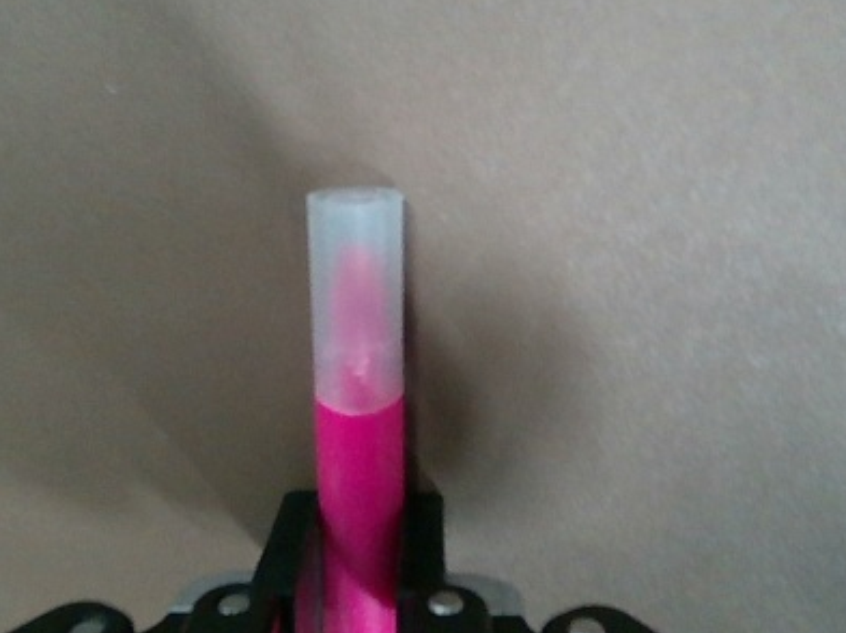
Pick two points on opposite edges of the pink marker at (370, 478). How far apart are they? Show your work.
Actual size ≈ 1.5 cm
Opposite edges: (318, 479), (404, 478)
Size in pixels = sqrt((404 - 318)^2 + (479 - 478)^2) = 86 px
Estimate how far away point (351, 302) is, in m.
0.134
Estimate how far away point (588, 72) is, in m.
0.133
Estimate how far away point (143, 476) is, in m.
0.157
